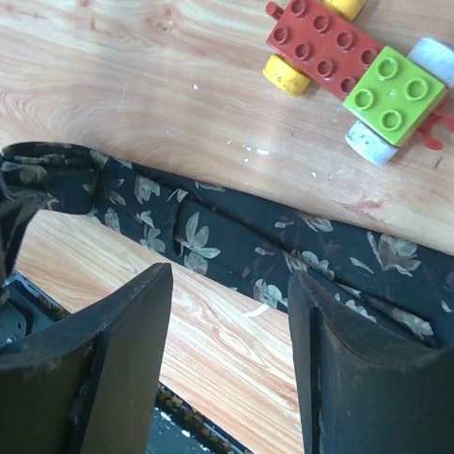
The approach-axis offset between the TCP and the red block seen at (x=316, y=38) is 12.8 cm.
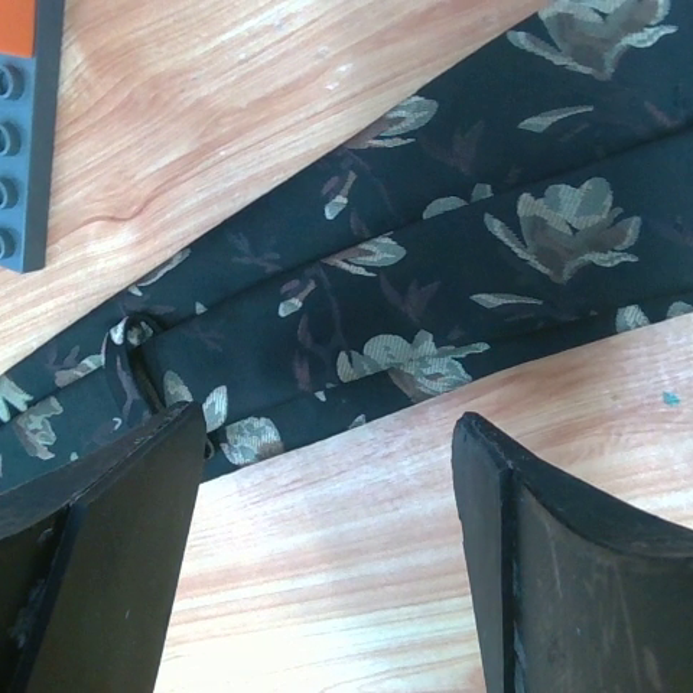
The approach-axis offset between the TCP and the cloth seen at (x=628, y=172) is 3.3 cm.
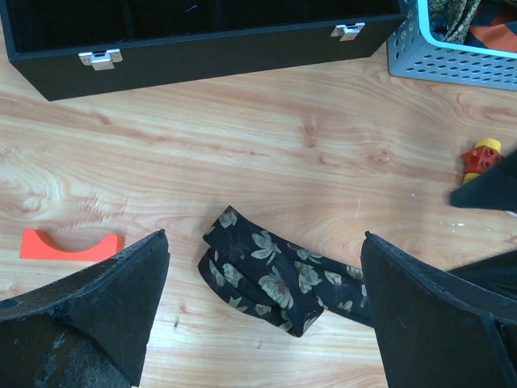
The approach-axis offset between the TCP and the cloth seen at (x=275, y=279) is 5.8 cm.
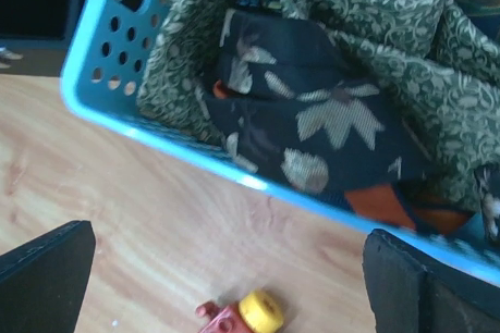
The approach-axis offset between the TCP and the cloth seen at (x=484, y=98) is 5.8 cm.
